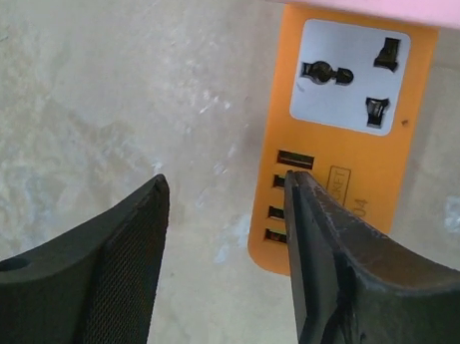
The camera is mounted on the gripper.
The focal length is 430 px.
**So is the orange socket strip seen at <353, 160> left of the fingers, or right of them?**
right

